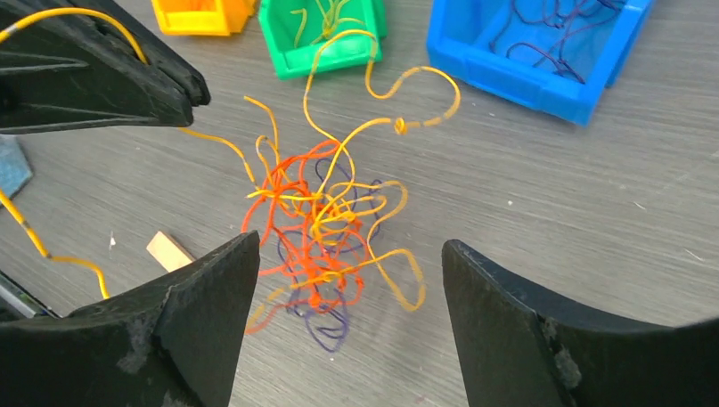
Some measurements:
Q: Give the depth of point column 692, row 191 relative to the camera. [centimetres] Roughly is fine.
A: That's 29 centimetres.
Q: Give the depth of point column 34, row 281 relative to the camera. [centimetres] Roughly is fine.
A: That's 47 centimetres.
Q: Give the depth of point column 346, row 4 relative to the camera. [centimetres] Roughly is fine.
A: That's 47 centimetres.
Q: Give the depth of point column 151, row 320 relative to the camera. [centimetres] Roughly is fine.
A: That's 7 centimetres.
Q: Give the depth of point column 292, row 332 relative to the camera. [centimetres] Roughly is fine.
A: That's 35 centimetres.
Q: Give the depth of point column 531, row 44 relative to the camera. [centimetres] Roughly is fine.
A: That's 38 centimetres.
